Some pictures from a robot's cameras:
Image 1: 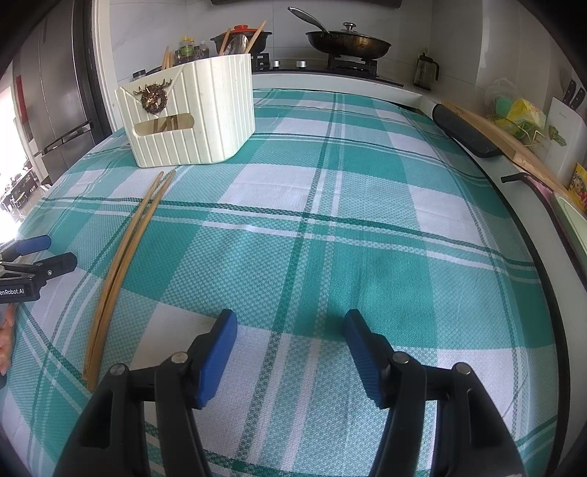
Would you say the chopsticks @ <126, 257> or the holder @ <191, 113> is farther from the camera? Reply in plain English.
Between the holder @ <191, 113> and the chopsticks @ <126, 257>, the one that lies farther from the camera is the holder.
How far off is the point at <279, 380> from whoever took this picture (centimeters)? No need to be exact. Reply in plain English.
The point at <279, 380> is at a depth of 10 cm.
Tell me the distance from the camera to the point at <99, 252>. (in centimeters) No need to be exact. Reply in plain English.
The point at <99, 252> has a depth from the camera of 15 cm.
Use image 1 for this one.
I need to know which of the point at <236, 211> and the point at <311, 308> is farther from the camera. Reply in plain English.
Of the point at <236, 211> and the point at <311, 308>, the more distant from the viewpoint is the point at <236, 211>.
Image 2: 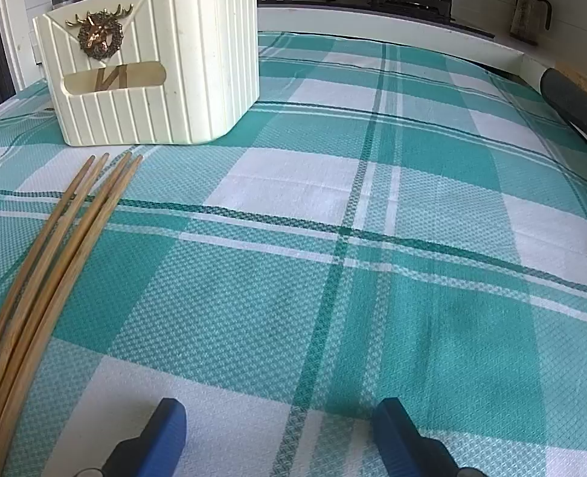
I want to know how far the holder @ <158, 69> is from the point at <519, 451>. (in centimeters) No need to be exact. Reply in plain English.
Between the holder @ <158, 69> and the point at <519, 451>, the distance is 29 cm.
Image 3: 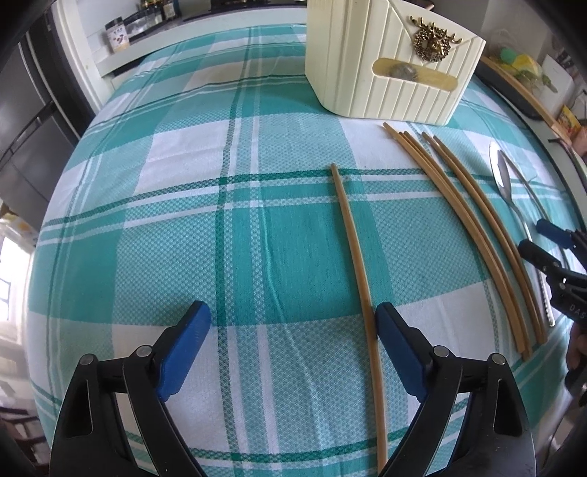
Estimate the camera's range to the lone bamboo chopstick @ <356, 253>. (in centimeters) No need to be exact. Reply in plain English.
From the lens, the lone bamboo chopstick @ <356, 253> is about 13 cm away.
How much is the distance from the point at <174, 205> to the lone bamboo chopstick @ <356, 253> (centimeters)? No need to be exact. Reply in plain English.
Taking depth into account, the point at <174, 205> and the lone bamboo chopstick @ <356, 253> are 12 cm apart.
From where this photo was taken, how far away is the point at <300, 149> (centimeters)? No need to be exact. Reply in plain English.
The point at <300, 149> sits 16 cm from the camera.
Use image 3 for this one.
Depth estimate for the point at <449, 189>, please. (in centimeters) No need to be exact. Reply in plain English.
Relative to the camera, the point at <449, 189> sits at a depth of 14 cm.
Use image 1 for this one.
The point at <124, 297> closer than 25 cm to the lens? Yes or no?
yes
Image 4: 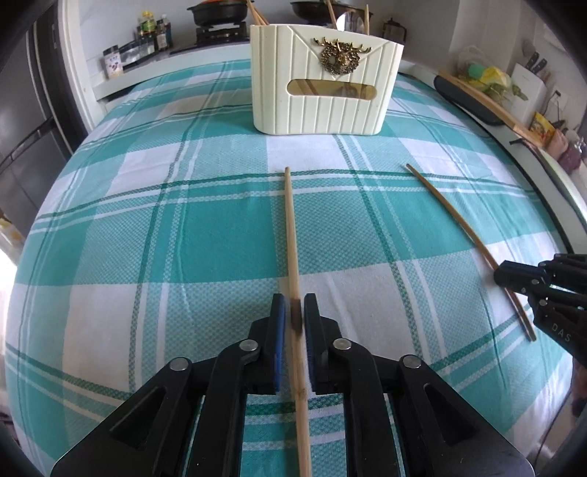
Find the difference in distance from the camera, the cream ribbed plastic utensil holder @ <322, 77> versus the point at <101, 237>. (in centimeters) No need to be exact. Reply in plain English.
The range offset of the cream ribbed plastic utensil holder @ <322, 77> beyond the point at <101, 237> is 3 cm.
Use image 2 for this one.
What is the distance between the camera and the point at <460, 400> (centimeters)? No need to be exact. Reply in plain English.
The scene depth at the point at <460, 400> is 12 cm.
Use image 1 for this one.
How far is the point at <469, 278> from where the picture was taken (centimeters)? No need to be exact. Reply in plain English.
The point at <469, 278> is at a depth of 13 cm.
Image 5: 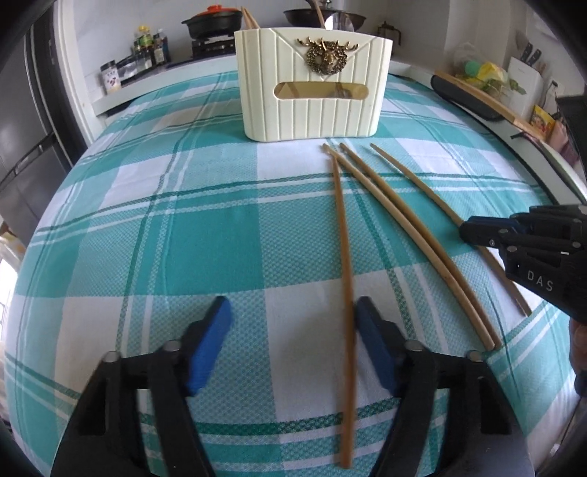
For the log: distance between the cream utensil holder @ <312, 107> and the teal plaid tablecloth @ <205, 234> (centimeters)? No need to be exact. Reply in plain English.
The cream utensil holder @ <312, 107> and the teal plaid tablecloth @ <205, 234> sit about 16 cm from each other.
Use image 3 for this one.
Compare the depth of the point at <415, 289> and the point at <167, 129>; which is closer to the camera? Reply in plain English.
The nearer to the camera, of the point at <415, 289> and the point at <167, 129>, is the point at <415, 289>.
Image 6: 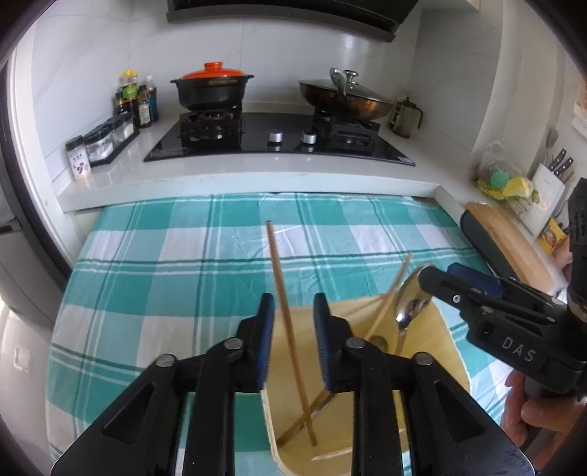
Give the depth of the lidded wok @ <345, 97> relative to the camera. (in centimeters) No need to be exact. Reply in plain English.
The lidded wok @ <345, 97> is at a depth of 50 cm.
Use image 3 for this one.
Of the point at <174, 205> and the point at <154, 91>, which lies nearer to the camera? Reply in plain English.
Measured from the camera, the closer of the point at <174, 205> and the point at <154, 91> is the point at <174, 205>.
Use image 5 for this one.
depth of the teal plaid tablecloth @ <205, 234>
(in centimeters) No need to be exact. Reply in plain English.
The teal plaid tablecloth @ <205, 234> sits 15 cm from the camera.
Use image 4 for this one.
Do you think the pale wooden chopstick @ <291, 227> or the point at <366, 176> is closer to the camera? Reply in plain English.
Looking at the pale wooden chopstick @ <291, 227> and the point at <366, 176>, the camera sits closer to the pale wooden chopstick @ <291, 227>.
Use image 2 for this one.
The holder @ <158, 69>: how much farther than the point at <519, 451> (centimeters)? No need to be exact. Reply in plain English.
Behind the point at <519, 451>, at a greater camera distance, sits the holder @ <158, 69>, by 12 cm.
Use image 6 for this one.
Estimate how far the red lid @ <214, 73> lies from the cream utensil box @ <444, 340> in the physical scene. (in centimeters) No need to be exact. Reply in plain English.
Measured in 3D, the distance from the cream utensil box @ <444, 340> to the red lid @ <214, 73> is 71 cm.
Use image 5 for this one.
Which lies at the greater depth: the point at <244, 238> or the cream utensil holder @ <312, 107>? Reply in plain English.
Of the point at <244, 238> and the cream utensil holder @ <312, 107>, the more distant from the viewpoint is the cream utensil holder @ <312, 107>.
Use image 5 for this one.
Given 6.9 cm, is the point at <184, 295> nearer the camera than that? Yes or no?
no
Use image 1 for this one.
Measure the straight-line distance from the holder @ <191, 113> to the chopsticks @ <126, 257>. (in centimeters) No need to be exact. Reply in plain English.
The 3D distance between the holder @ <191, 113> and the chopsticks @ <126, 257> comes to 16 cm.
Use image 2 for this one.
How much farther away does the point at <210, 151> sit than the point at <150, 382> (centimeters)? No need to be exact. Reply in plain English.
The depth gap between the point at <150, 382> and the farther point at <210, 151> is 13 cm.
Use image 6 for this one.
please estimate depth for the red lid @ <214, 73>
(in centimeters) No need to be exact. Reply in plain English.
The red lid @ <214, 73> sits 45 cm from the camera.
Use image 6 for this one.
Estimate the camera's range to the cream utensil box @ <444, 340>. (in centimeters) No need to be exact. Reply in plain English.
The range from the camera to the cream utensil box @ <444, 340> is 15 cm.
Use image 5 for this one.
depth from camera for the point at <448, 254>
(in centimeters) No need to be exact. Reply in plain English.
The distance between the lens and the point at <448, 254> is 14 cm.
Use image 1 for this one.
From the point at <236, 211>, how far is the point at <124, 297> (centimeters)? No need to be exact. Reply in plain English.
The point at <236, 211> and the point at <124, 297> sit about 11 cm from each other.
